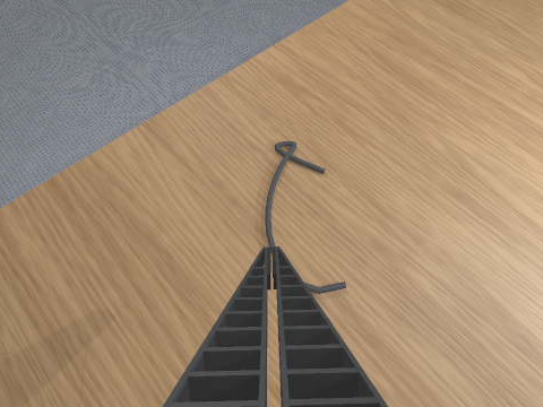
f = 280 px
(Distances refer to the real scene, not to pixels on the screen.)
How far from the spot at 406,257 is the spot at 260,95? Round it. 25 centimeters
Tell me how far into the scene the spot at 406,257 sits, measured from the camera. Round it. 28 centimeters
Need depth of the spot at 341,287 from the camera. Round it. 26 centimeters
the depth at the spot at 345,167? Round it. 32 centimeters
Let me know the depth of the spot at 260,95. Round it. 36 centimeters
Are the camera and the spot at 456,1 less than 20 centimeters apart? No
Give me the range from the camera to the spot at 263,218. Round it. 29 centimeters
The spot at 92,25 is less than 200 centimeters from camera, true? Yes
